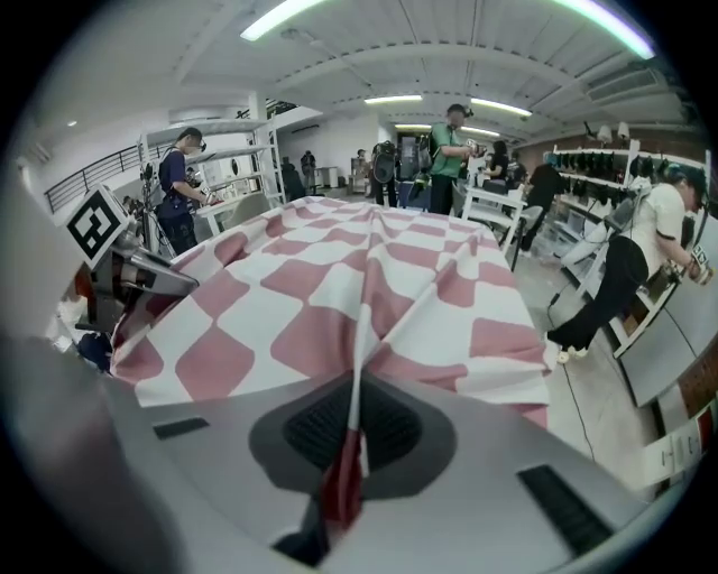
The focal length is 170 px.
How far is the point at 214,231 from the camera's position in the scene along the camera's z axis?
1245 mm

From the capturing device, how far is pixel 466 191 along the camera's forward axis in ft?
4.582

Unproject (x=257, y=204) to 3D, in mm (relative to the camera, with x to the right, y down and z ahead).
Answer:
(-898, -729, 1219)

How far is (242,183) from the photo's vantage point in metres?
3.888

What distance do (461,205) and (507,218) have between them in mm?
578

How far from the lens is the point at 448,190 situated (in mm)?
1601

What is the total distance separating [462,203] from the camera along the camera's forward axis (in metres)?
1.416

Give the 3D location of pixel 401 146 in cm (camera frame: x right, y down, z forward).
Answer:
(175.9, -652.7, 621.2)

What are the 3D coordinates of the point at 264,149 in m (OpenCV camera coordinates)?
(-1.781, -2.544, 2.279)

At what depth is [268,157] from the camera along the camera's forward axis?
245.7 centimetres

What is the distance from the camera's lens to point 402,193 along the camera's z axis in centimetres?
289.6

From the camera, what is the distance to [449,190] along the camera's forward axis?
1599 mm

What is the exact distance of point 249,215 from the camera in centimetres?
121.6
